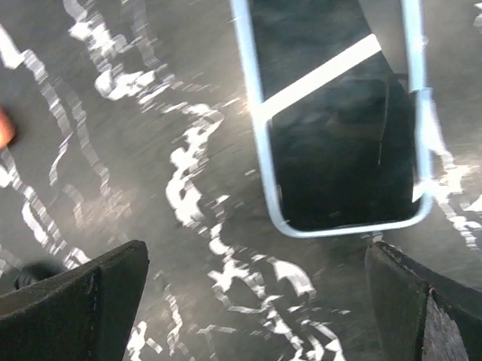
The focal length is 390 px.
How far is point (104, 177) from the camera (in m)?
0.225
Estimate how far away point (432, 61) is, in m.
0.177
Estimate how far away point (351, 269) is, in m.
0.212
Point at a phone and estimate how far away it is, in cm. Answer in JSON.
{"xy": [331, 36], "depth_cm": 17.5}
